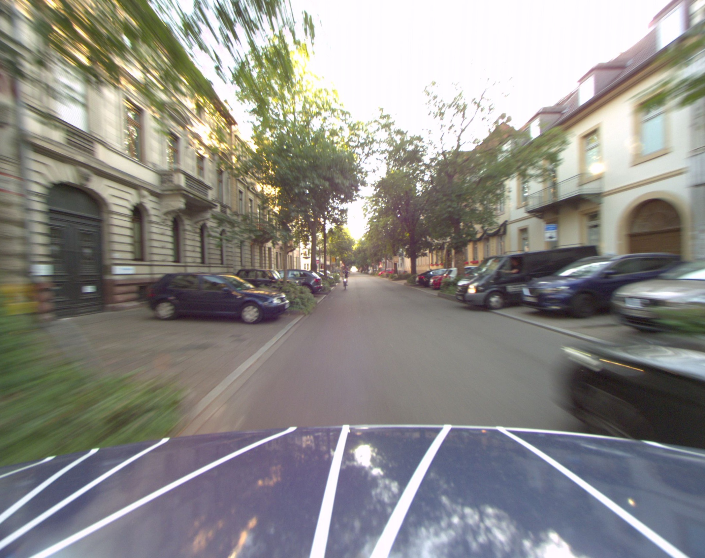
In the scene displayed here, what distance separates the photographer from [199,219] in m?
15.2

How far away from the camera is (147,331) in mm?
7818

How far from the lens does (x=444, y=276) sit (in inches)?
741

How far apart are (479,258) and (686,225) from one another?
667 inches

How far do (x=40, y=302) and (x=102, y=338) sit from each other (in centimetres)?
251

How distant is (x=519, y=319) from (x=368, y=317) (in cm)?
484

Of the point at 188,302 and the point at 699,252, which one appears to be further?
the point at 699,252

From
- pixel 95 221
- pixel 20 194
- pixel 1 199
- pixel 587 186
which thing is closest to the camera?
pixel 1 199

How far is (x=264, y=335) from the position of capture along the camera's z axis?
7.87m

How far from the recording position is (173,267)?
13.6 meters

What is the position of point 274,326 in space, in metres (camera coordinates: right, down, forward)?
(-2.32, 1.41, 8.94)

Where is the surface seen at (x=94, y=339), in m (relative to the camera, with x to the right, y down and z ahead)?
(-5.89, 1.38, 6.75)

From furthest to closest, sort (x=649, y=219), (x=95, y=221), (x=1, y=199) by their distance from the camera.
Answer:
(x=649, y=219)
(x=95, y=221)
(x=1, y=199)

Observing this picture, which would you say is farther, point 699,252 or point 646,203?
point 646,203

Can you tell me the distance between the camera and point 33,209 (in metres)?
7.61

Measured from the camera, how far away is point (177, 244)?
14551 millimetres

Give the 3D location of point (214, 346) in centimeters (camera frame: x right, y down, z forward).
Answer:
(-313, 151, 675)

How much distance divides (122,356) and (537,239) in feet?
68.5

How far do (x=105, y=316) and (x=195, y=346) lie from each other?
19.1 feet

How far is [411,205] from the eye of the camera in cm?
2673

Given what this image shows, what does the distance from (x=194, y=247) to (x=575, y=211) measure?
64.6 feet

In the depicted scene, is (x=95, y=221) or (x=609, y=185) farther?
(x=609, y=185)

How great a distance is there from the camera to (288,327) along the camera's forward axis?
882 centimetres
